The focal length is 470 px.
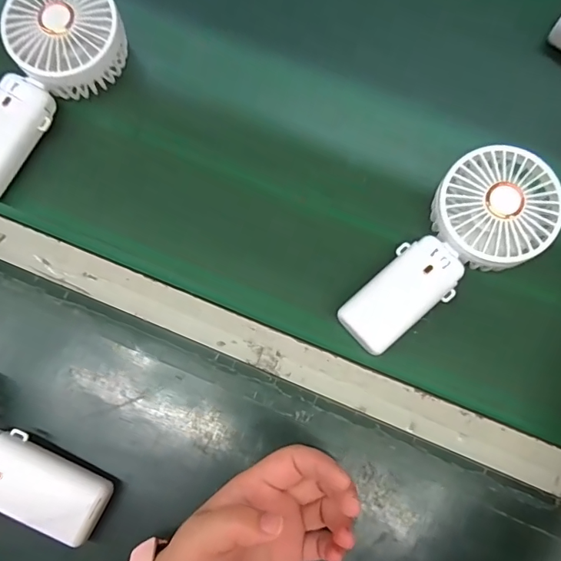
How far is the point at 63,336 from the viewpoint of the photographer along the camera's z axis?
1.116 ft

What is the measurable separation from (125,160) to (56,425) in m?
0.269

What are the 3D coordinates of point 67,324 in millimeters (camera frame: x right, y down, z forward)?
(-156, 34, 343)

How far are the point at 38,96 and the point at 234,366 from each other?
25.8 centimetres

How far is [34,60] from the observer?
0.384 meters

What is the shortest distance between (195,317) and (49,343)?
10.7 centimetres

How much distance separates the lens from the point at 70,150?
1.419 feet

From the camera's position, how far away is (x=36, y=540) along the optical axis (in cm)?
30.0

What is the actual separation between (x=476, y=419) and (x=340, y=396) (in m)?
0.101

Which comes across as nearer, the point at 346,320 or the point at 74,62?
the point at 346,320

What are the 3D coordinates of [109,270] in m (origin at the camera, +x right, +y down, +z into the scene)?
(-0.131, -0.006, 0.362)

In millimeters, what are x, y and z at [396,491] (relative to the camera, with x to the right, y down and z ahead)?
(82, 149, 315)

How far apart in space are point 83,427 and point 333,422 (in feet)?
0.589

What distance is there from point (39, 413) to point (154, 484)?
9.8 cm

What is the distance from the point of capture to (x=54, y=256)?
1.186ft

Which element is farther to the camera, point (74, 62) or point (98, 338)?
point (74, 62)

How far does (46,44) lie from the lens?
38.0 centimetres

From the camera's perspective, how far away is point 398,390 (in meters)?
0.341

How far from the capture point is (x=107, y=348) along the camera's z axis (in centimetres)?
33.7

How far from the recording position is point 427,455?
0.323 m
